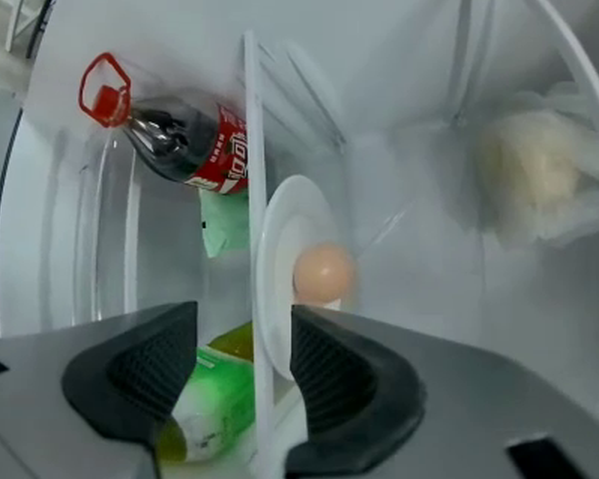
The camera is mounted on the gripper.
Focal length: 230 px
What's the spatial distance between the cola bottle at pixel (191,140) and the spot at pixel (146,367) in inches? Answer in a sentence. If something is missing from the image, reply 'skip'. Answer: I get 7.7 in.
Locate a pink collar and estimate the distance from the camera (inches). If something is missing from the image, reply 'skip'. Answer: skip
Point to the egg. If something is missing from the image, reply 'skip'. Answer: (325,272)
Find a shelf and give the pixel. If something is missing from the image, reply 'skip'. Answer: (252,117)
